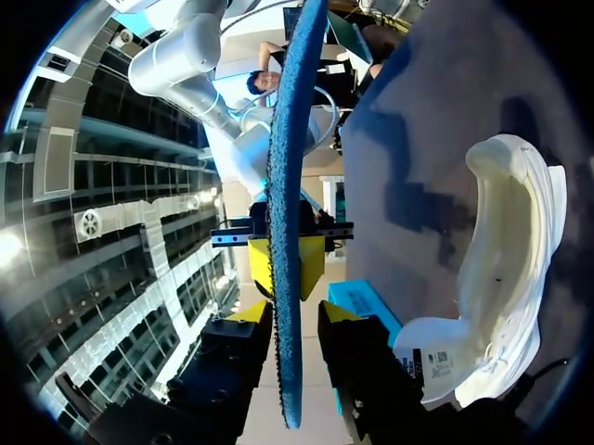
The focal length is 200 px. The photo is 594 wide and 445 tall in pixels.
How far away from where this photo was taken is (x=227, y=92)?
1310mm

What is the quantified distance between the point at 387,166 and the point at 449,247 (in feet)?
0.92

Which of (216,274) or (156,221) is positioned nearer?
(156,221)

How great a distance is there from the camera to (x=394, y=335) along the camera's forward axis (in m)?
0.35

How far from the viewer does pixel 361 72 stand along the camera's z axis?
2.629 feet

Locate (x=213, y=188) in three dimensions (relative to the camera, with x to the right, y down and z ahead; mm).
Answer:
(-3098, -1447, 6869)

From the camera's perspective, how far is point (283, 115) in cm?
4.3

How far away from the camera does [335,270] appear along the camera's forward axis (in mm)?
2607

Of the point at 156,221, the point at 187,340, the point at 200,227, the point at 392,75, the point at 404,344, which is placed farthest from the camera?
the point at 200,227

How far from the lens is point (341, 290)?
0.61m

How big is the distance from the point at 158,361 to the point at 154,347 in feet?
1.38

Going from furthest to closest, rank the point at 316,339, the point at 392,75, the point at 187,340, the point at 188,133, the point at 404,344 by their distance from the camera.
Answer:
the point at 188,133, the point at 187,340, the point at 316,339, the point at 392,75, the point at 404,344

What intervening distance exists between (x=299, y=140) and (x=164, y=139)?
5775 millimetres

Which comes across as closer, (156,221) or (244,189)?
(244,189)

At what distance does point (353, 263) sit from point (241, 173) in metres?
0.66

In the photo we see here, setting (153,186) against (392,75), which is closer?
(392,75)

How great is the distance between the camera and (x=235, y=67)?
167.0cm

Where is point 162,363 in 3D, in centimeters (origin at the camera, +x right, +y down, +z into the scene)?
(-339.1, 351.5, 323.0)

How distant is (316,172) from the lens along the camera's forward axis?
2.13 m

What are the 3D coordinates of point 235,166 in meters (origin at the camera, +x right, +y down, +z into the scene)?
(-0.108, -0.110, 0.332)

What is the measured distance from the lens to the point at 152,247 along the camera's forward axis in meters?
3.87

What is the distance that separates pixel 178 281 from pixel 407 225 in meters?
5.76

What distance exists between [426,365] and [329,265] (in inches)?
101.08
